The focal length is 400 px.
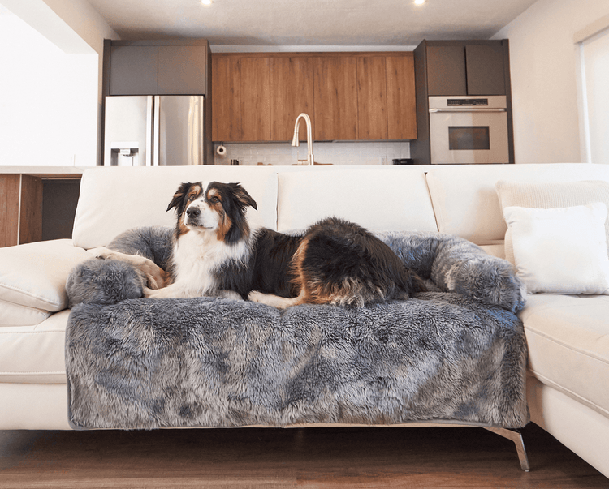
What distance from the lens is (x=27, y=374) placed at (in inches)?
43.1

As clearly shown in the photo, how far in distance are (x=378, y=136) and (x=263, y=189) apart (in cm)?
356

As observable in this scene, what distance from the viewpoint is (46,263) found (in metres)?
1.28

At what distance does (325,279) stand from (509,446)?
0.78m

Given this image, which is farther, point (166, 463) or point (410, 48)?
point (410, 48)

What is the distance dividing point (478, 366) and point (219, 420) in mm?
716

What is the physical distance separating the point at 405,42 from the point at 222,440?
524cm

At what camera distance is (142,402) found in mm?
1073

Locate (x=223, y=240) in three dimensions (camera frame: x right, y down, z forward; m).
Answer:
(-0.28, -0.01, 1.40)

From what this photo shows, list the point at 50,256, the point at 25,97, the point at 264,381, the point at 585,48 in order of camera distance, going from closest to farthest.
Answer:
the point at 264,381
the point at 50,256
the point at 585,48
the point at 25,97

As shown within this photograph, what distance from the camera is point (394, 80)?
4996 millimetres

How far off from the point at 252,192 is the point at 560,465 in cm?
146

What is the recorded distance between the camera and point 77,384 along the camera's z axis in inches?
42.3

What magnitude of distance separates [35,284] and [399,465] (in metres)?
1.17

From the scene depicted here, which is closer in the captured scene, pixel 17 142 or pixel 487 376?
pixel 487 376

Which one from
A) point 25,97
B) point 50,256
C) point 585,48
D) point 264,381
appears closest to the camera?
point 264,381

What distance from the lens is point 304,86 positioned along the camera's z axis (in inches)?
195

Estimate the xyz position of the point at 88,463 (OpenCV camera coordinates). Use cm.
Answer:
(-63, 64, 117)

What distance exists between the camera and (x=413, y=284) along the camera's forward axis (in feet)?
4.71

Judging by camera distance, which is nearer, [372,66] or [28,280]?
[28,280]

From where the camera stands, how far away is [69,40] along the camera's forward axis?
4.10m

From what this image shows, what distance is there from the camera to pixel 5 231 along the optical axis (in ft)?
8.20

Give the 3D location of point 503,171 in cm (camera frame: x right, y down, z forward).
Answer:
(94, -34, 189)
